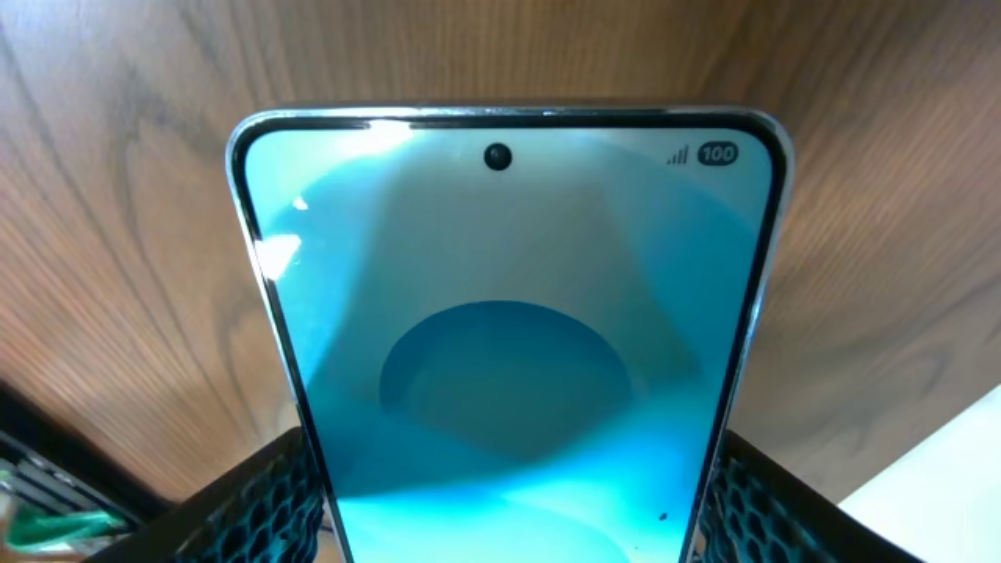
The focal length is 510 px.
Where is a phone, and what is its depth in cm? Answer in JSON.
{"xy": [509, 252], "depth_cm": 7.0}
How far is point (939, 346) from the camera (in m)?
0.372
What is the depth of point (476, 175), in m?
0.065
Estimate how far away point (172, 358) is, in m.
0.300
